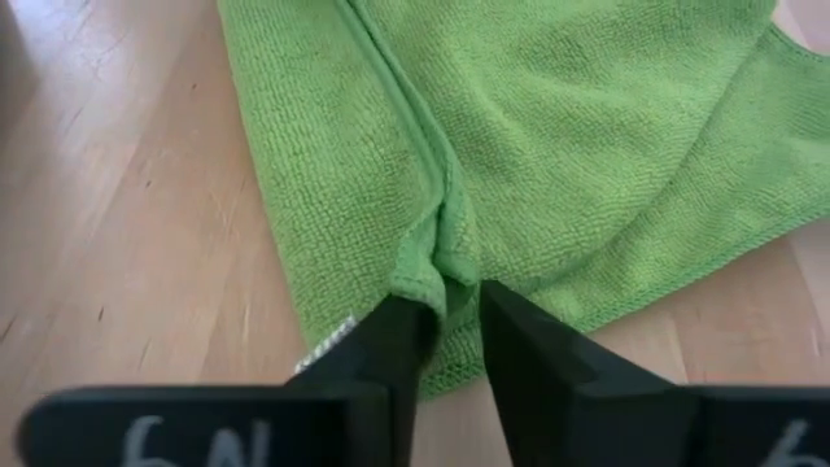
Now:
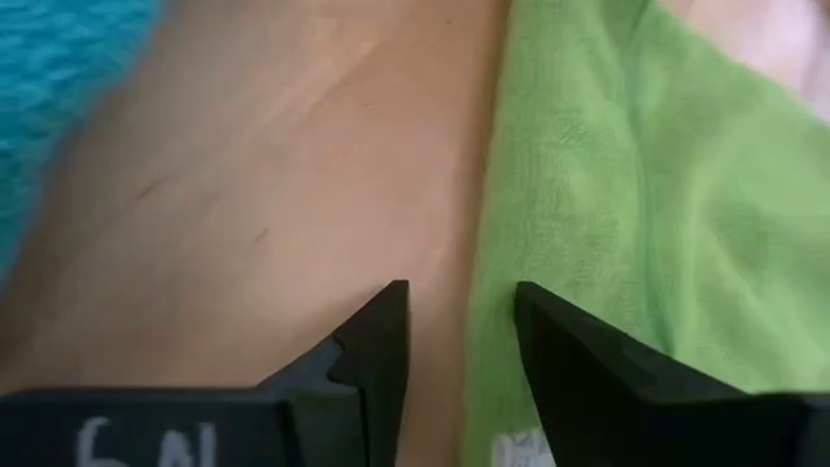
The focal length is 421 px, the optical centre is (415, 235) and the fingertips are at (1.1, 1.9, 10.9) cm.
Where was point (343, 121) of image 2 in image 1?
[134, 206]
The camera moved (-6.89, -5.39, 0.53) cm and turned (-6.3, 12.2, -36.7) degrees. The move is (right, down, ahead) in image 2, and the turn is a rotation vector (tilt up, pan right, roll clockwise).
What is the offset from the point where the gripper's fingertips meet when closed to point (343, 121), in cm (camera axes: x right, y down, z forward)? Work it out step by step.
Same point in image 1: (134, 206)
Lens distortion: small
Corrected for the turn = (134, 206) rotated by (6.3, -12.2, 36.7) degrees = (83, -79)
Shift in x = 83 - 343 = -260 px
Pixels from centre = 83 - 415 = -332 px
Depth = (focal length * move right - pixels from centre * move ahead) / shift = (421 * (-6.89) - (-332) * 0.53) / (-260) = (-2900.69 - (-175.96)) / (-260) = -2724.73 / (-260) = 10.5 cm
Right of the camera = (x - centre x) * depth / focal length = (343 - 415) * 10.5 / 421 = -1.8 cm
Down from the camera = (y - centre y) * depth / focal length = (121 - 235) * 10.5 / 421 = -2.8 cm
Offset = (right, down, depth) - fingertips = (-1.8, -2.8, 10.5) - (1.1, 1.9, 10.9) = (-2.9, -4.7, -0.4) cm
Is that point where the fingertips would close? no
